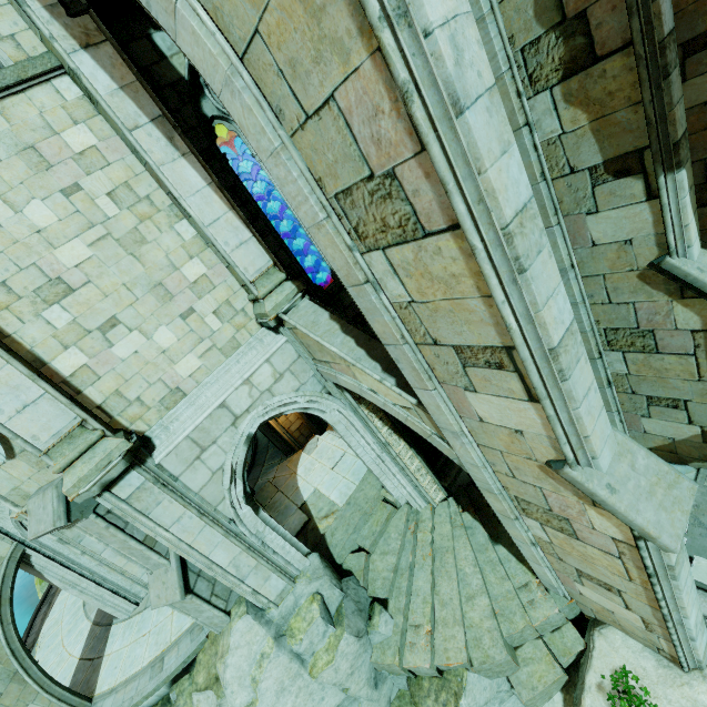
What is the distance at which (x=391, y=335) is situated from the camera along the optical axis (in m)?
4.59

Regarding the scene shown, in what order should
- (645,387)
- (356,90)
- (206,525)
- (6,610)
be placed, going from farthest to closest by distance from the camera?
(6,610), (645,387), (206,525), (356,90)

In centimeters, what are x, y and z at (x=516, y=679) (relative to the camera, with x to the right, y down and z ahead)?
(341, 682, 744)

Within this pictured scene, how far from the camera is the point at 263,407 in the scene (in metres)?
7.17

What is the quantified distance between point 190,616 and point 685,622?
8.65m

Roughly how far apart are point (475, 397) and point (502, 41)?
17.1 feet

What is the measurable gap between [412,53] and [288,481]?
13.1m

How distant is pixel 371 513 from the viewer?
33.4 feet

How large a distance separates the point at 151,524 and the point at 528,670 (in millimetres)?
8139

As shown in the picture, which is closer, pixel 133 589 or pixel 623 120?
pixel 623 120

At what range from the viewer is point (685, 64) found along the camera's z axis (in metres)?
8.12

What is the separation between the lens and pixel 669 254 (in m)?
5.72

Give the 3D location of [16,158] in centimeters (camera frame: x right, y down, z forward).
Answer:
(-497, -288, 523)

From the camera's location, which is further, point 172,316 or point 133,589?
point 133,589

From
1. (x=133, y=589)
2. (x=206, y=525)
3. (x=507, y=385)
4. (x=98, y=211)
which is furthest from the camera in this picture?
(x=133, y=589)

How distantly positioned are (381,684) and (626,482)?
25.7 feet

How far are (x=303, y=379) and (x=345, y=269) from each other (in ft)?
13.2

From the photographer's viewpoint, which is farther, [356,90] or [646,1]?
[646,1]

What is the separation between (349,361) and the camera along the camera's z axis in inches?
247

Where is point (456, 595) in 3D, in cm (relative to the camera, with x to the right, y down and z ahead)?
(240, 561, 825)

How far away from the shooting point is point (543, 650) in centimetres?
755

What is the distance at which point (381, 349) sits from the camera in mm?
6374

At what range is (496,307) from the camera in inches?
126
